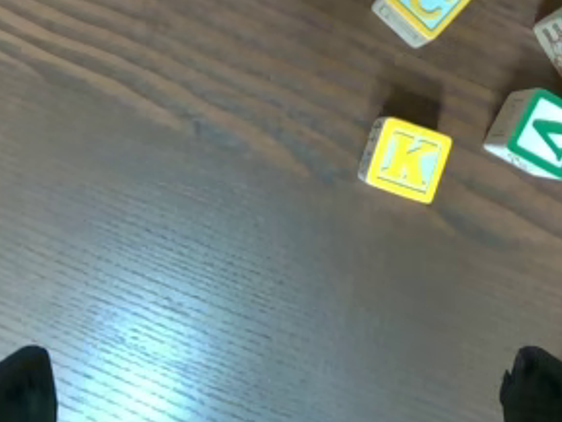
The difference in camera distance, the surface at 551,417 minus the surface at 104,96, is -21.0 cm.
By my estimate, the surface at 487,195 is 30.1 cm from the camera.
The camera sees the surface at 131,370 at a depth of 31.0 cm.
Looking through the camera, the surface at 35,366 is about 9.1 cm away.
